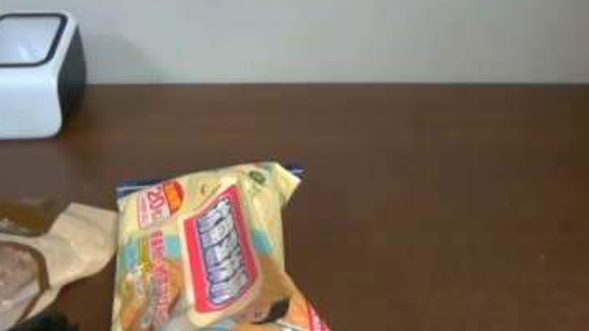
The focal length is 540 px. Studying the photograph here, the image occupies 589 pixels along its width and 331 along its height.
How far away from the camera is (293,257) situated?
37.2 centimetres

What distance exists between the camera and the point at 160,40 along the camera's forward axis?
0.619 meters

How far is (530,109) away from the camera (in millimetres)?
574

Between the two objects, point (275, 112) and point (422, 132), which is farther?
point (275, 112)

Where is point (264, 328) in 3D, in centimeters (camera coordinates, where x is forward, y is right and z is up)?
(24.9, -1.3, -7.4)

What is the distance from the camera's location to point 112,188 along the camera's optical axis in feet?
1.471

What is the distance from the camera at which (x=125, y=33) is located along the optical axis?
0.614 meters

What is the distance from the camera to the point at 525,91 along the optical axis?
2.017ft

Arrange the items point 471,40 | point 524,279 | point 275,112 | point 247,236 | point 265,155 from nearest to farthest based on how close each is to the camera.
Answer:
point 247,236
point 524,279
point 265,155
point 275,112
point 471,40

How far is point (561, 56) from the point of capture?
62.5 cm

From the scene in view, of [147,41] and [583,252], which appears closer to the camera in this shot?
[583,252]

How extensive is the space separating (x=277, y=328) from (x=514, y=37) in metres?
0.508

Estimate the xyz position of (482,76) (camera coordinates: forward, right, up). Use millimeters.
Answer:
(640, 233, 110)

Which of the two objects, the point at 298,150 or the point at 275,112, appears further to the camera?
the point at 275,112

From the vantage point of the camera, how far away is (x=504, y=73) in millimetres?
638

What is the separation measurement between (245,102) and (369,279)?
0.296m

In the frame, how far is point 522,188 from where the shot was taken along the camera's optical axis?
44.0cm

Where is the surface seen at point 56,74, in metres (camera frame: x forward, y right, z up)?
(0.501, -0.218, 0.084)

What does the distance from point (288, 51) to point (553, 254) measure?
37.4 cm

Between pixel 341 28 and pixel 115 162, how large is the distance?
0.291m

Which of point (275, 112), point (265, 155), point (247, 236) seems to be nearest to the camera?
point (247, 236)

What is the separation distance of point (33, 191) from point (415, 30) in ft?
1.402

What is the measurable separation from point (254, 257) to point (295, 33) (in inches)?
15.04
